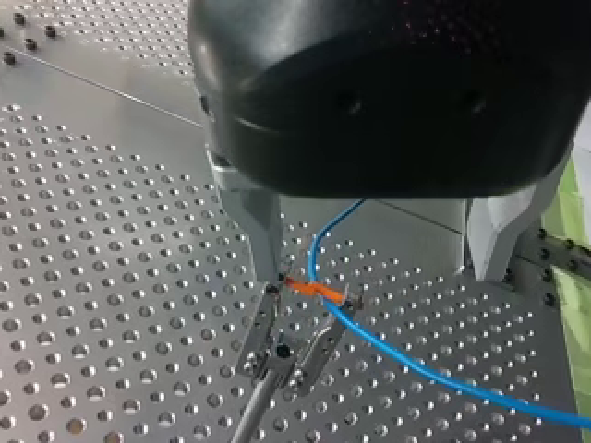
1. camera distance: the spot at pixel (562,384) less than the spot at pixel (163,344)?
No.
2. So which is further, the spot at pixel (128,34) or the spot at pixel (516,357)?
The spot at pixel (128,34).
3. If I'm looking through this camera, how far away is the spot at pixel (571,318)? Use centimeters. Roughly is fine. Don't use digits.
Forty-six centimetres.
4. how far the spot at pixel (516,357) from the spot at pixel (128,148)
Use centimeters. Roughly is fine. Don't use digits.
Thirty-four centimetres.
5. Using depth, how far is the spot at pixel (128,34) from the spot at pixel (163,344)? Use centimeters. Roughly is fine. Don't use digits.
Thirty-six centimetres.
